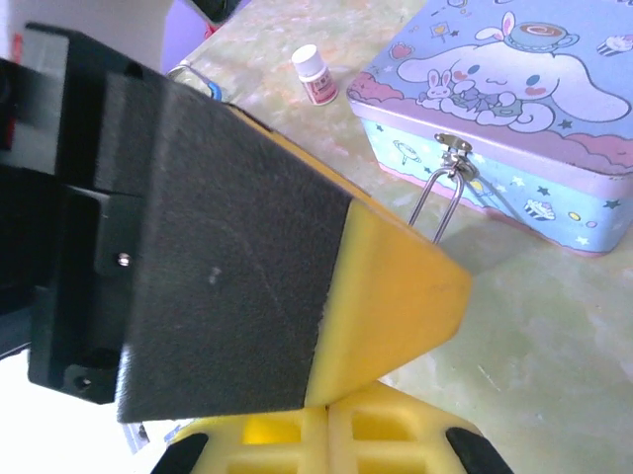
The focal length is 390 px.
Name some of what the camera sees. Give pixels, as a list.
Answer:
- padlock [449, 205]

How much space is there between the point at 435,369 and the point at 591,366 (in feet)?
0.247

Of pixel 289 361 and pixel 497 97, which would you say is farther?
pixel 497 97

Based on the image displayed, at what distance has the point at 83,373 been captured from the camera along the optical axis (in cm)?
7.5

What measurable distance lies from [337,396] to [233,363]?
2.0cm

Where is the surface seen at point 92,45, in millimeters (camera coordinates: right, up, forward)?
(-38, 32, 63)

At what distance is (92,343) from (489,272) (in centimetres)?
21.6

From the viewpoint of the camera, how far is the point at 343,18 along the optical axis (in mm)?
461

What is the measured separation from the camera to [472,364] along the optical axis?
210 millimetres

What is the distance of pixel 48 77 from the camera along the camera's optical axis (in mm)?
61

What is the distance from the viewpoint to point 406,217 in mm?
276

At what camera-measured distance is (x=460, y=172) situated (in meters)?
0.230

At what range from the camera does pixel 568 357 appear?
19.4 cm

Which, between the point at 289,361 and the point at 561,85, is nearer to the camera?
the point at 289,361

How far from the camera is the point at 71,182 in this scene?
0.066m

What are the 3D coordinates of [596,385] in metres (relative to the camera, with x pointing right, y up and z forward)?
(0.134, -0.071, 0.183)

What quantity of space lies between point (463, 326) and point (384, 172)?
138 millimetres

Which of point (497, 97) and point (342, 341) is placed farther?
point (497, 97)
